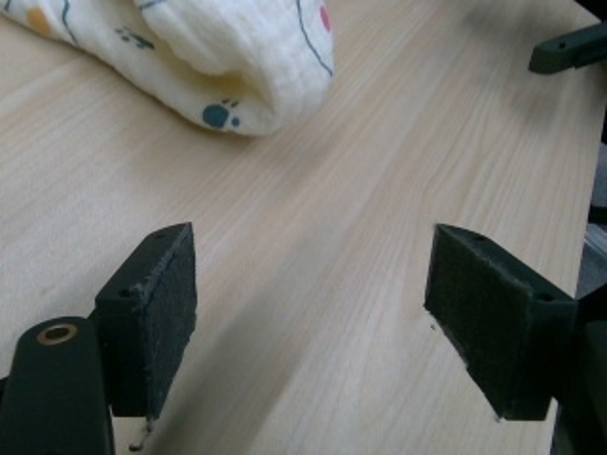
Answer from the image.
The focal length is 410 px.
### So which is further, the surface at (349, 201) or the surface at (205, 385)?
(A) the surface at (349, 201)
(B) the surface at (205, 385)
(A) the surface at (349, 201)

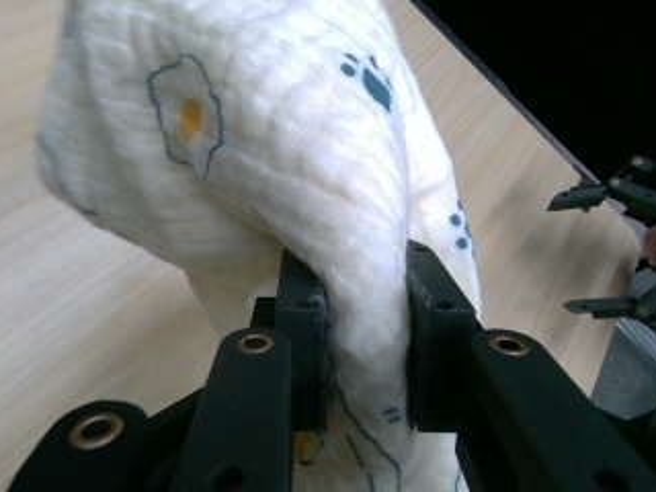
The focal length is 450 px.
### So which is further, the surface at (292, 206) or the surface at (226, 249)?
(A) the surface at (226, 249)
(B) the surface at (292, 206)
(A) the surface at (226, 249)

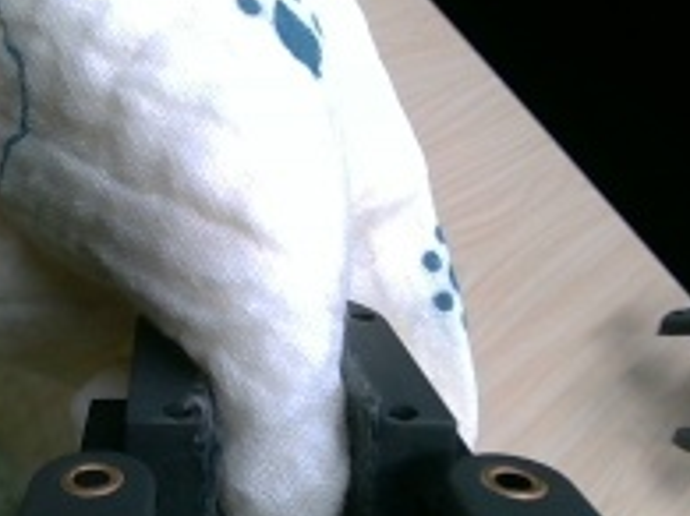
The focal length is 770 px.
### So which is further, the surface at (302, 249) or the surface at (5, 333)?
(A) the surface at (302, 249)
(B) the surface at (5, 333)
(B) the surface at (5, 333)

